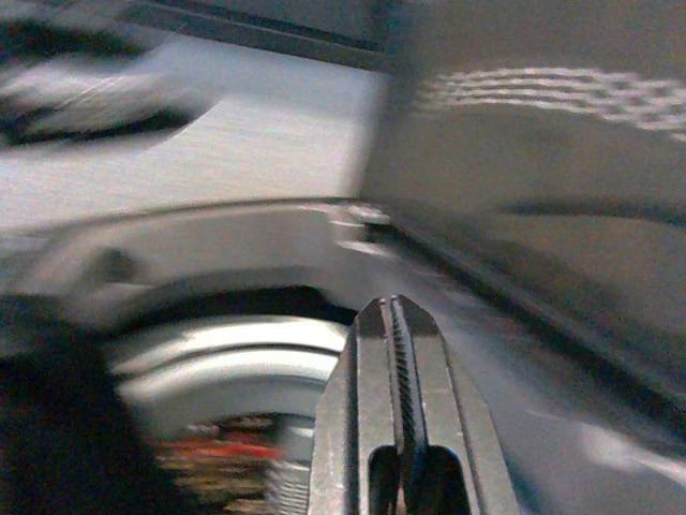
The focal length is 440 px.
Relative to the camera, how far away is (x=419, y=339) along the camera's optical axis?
85 millimetres

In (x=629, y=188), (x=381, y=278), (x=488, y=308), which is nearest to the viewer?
(x=629, y=188)

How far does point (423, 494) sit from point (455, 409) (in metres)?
0.014

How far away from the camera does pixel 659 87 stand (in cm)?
20.2

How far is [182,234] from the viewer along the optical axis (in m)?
0.389

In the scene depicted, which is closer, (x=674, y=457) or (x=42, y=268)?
(x=674, y=457)

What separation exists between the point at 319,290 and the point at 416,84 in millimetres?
209

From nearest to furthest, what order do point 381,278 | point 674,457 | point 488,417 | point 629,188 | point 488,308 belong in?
point 488,417 → point 674,457 → point 629,188 → point 488,308 → point 381,278

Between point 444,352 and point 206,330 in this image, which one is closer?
point 444,352

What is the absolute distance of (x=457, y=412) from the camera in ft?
0.232

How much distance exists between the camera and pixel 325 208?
1.411ft

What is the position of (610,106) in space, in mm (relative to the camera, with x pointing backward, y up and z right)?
(-223, 76, 139)

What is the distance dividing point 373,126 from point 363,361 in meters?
0.357

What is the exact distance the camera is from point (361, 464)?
0.217ft

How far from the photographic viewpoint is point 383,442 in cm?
6.9

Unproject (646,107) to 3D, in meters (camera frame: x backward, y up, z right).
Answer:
(-0.208, 0.070, 0.147)

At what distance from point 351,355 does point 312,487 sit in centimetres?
2.7

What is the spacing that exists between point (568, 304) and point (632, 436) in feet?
0.257

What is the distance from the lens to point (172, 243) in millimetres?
385

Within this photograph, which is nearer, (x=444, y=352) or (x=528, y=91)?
(x=444, y=352)

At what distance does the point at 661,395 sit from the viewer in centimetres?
18.7

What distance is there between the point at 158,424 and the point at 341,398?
15.83 inches

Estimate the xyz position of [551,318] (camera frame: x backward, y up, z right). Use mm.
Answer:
(-239, -36, 116)
